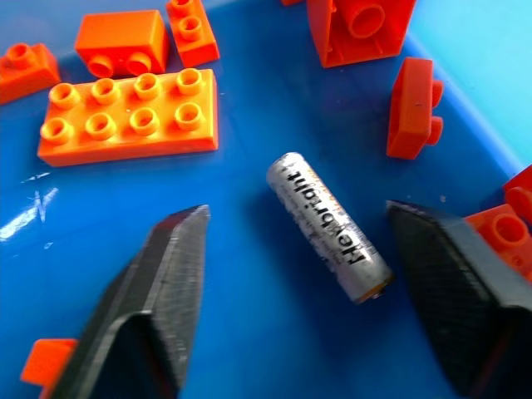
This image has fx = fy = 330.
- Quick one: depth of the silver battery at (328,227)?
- 93 mm
